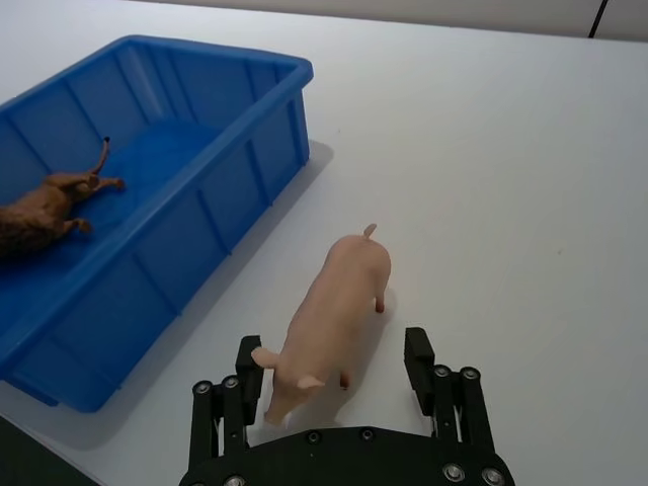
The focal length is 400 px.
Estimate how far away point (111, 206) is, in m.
0.289
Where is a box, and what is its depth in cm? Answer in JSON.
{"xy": [234, 198], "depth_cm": 23.6}
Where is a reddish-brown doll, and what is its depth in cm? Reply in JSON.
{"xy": [42, 208], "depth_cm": 25.6}
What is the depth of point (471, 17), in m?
0.430
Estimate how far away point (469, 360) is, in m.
0.194
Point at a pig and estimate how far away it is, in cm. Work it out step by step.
Position in the image: (339, 300)
Endpoints: (264, 417), (388, 252)
Size in pixels = √((388 - 264)² + (417 - 252)²) = 206 px
Real size ≈ 8.9 cm
Depth = focal length × real size / size in pixels = 400 × 8.9 / 206 = 17.3 cm
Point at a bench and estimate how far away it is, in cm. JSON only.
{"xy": [506, 152], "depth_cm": 28.9}
